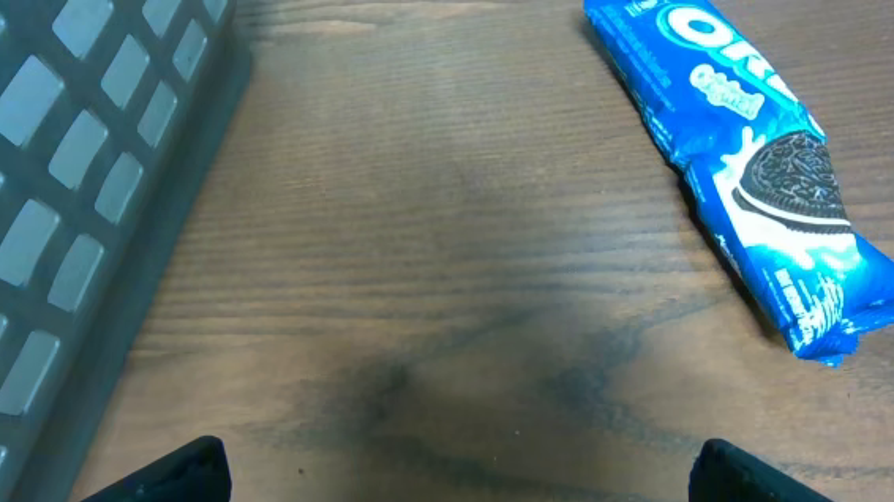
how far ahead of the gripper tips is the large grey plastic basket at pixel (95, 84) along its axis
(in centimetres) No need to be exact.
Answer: ~11 cm
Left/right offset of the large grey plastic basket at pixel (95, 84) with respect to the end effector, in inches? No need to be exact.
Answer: 5 in to the left
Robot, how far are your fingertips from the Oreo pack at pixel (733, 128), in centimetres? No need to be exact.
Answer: ~18 cm
